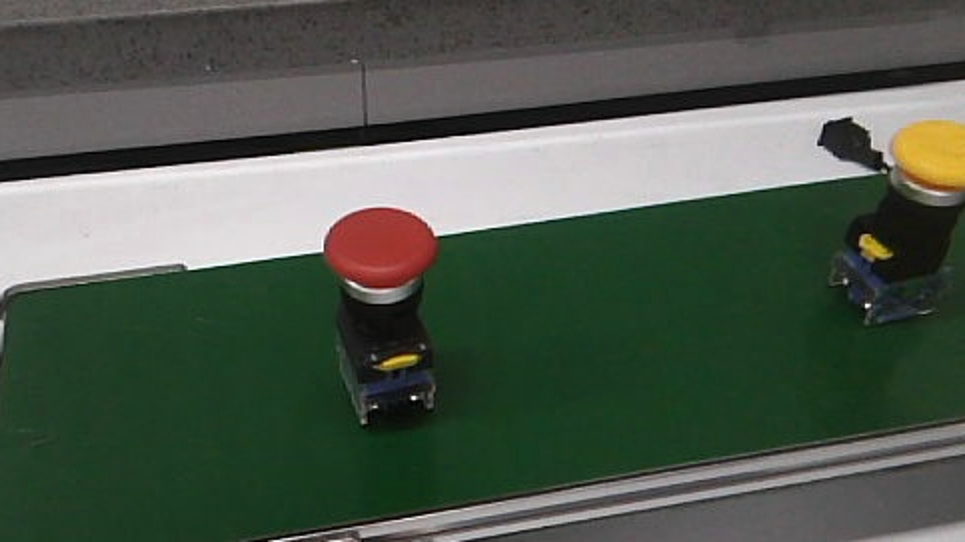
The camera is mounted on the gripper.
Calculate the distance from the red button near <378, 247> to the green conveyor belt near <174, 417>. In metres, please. 0.111 metres
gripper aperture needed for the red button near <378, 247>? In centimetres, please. 3.7 centimetres
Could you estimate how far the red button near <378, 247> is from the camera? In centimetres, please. 32.2 centimetres
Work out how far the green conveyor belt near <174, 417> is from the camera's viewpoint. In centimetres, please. 37.5 centimetres
